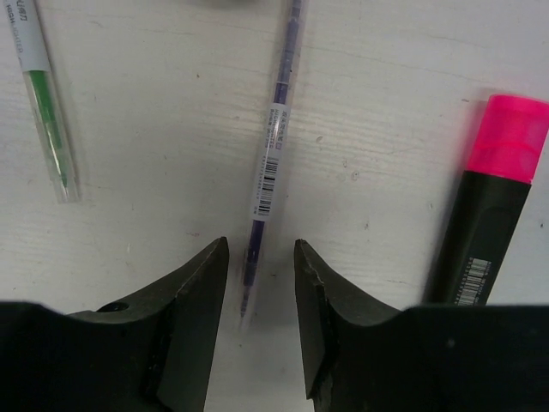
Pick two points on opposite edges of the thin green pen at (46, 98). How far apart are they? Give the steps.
Actual size ≈ 1.1 cm
Edge pixels: (30, 102), (56, 96)
Size in the image = √((56 − 30)² + (102 − 96)²) = 27 px
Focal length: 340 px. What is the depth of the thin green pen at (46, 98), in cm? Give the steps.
Depth = focal length × actual size ÷ size in the image = 340 × 1.1 ÷ 27 = 13.9 cm
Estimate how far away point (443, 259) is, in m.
0.149
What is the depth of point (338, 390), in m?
0.067
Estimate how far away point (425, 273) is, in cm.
15.6
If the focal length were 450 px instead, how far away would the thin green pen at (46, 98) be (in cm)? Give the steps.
Depth = focal length × actual size ÷ size in the image = 450 × 1.1 ÷ 27 = 18.3 cm
